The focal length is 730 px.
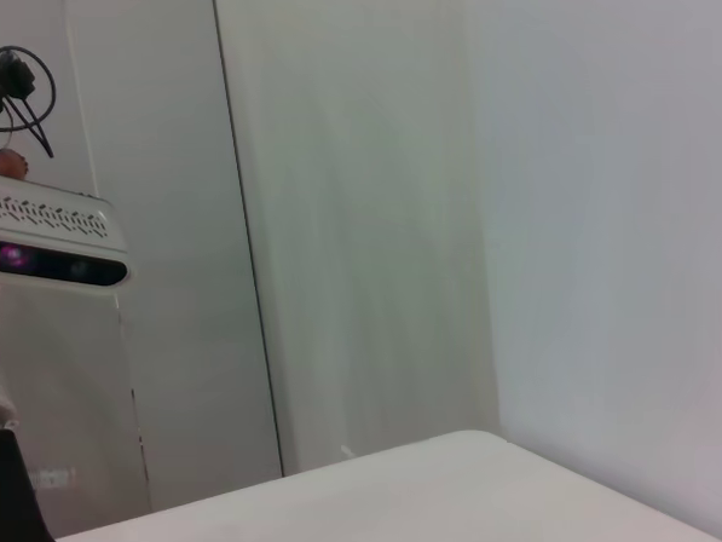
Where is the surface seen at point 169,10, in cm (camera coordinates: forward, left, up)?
(180.4, 46.6, 63.6)

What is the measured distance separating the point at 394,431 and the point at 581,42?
892mm

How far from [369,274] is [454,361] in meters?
0.281

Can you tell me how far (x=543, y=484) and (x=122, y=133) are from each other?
1.437 metres

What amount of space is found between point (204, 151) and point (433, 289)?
0.944 m

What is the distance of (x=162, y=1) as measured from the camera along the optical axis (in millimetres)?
1796

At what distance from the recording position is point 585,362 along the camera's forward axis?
68.0cm

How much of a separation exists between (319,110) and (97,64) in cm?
68.1

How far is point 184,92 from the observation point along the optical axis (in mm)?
1833

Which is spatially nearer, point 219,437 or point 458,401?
point 458,401

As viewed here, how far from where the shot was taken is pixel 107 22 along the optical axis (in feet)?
5.770

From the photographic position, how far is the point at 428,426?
123.0 centimetres

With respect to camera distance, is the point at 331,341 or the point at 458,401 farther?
the point at 331,341

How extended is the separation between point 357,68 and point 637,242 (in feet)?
2.470

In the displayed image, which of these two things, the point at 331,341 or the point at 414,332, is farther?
the point at 331,341

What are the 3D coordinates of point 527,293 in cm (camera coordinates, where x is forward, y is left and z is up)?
(73.8, -16.8, -2.3)

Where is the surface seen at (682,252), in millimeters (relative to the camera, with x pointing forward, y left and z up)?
(563, -245, 14)

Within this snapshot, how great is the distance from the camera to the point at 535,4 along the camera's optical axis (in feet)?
2.145

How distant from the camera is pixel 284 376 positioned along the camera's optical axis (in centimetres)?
186.7

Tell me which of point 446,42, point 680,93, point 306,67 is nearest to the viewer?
point 680,93

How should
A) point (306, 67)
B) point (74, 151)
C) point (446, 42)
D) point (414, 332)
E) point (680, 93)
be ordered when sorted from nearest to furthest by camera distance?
1. point (680, 93)
2. point (446, 42)
3. point (414, 332)
4. point (306, 67)
5. point (74, 151)

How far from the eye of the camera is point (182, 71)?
1.826 meters

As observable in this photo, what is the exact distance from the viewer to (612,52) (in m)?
0.587
